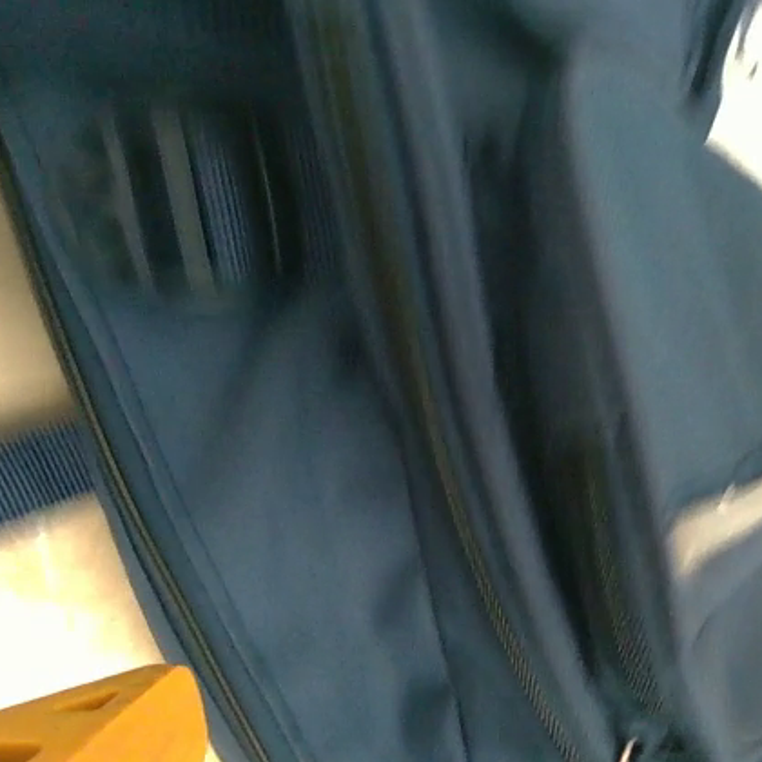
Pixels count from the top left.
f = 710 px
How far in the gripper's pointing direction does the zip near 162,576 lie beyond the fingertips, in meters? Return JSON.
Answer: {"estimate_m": 0.077}
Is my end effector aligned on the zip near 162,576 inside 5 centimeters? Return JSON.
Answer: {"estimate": false}
